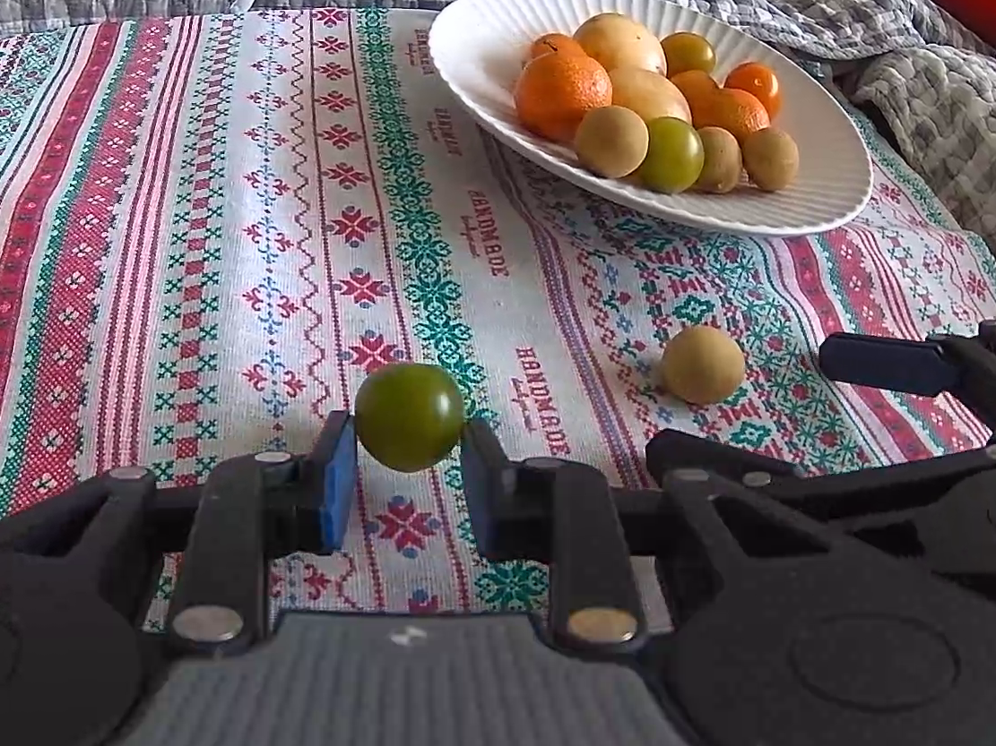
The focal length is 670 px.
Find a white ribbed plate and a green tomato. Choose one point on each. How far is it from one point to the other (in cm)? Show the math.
White ribbed plate: at (483, 34), depth ≈ 30.6 cm
Green tomato: at (409, 414), depth ≈ 14.7 cm
Offset across the image ≈ 15.2 cm
Depth offset = 30.6 − 14.7 = 15.9 cm
Total distance = √(offset across the image² + depth offset²) = √(15.2² + 15.9²) = 22.0 cm
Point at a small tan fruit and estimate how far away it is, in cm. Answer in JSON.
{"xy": [613, 139], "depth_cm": 22.3}
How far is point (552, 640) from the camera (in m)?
0.06
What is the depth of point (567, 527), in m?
0.08
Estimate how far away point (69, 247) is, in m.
0.21
